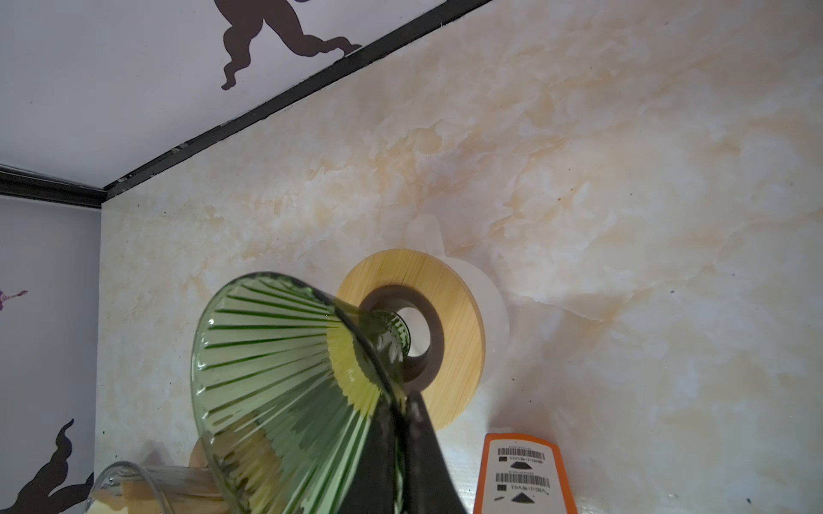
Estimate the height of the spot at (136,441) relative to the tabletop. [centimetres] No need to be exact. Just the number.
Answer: 0
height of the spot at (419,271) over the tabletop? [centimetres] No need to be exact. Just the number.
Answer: 10
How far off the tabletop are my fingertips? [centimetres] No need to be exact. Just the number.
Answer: 17
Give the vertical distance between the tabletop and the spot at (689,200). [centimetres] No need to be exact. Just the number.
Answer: 0
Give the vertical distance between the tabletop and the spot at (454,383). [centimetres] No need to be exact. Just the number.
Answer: 10
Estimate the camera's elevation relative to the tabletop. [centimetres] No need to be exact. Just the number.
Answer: 25
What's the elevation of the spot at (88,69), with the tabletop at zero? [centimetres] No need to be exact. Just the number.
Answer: 12
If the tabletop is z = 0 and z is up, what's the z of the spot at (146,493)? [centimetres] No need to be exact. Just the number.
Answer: 17
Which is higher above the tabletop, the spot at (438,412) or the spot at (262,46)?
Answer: spot at (438,412)
